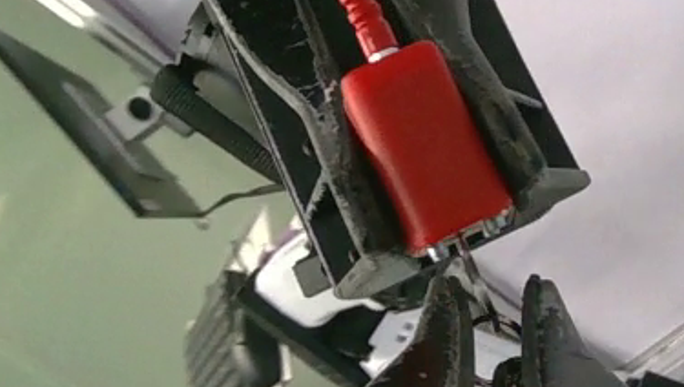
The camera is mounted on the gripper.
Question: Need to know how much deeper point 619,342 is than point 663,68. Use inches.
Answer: 7.6 inches

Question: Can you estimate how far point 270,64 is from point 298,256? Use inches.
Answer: 13.1 inches

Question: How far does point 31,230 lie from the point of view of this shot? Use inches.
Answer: 45.3 inches

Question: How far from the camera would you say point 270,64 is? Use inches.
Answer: 6.9 inches

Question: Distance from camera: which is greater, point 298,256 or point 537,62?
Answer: point 537,62

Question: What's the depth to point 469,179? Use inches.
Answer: 4.8 inches

